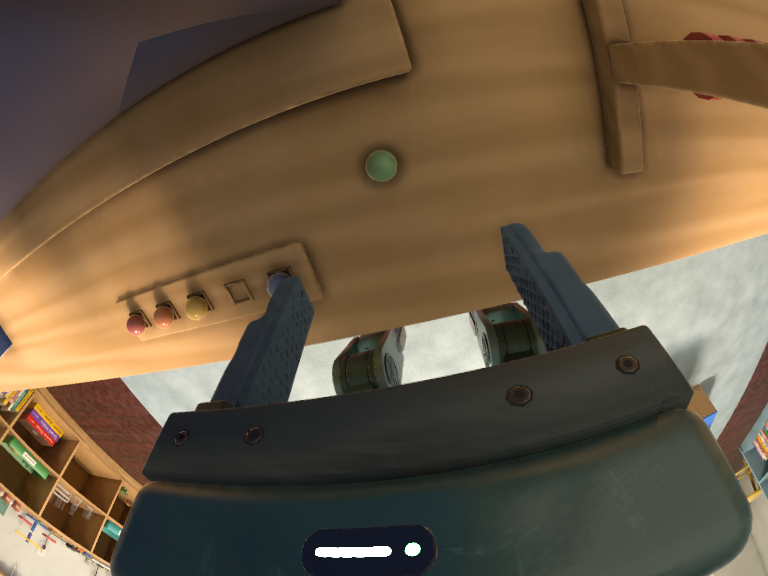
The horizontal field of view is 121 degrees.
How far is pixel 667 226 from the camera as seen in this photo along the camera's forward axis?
0.615 ft

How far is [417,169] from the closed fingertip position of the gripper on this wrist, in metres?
0.062

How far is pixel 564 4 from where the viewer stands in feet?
0.421

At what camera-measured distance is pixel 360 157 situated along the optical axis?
179mm

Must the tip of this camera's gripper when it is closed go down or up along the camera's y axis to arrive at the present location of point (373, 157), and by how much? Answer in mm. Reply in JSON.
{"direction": "up", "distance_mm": 56}

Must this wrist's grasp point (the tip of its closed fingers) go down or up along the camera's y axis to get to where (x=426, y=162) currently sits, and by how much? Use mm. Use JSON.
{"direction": "up", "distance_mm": 58}

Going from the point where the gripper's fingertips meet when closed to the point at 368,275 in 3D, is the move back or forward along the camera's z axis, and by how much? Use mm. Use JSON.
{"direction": "forward", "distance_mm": 63}

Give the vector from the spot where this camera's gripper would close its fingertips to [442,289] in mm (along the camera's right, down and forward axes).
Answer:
(28, 8, 66)

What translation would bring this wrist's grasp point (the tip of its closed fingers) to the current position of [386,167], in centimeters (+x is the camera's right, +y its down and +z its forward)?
(-0.6, -5.0, 1.4)

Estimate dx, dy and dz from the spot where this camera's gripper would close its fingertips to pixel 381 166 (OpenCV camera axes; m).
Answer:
(-0.009, -0.051, 0.014)

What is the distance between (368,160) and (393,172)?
0.044ft

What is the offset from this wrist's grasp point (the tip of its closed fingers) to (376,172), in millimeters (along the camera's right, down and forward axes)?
(-11, -48, 15)

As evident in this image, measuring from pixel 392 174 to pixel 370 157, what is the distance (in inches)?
0.54

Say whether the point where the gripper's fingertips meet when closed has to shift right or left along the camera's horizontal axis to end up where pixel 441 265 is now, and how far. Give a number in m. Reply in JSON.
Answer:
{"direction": "right", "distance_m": 0.026}

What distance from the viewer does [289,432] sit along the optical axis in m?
0.064

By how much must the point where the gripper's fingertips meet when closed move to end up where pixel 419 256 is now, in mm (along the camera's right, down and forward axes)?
(13, -11, 55)

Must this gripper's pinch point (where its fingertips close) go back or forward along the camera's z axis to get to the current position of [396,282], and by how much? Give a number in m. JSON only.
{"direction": "forward", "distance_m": 0.065}

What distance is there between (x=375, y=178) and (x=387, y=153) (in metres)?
0.014

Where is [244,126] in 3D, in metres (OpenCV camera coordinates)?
(-0.068, -0.079, 0.157)

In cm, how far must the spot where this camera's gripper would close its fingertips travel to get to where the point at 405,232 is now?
5.4
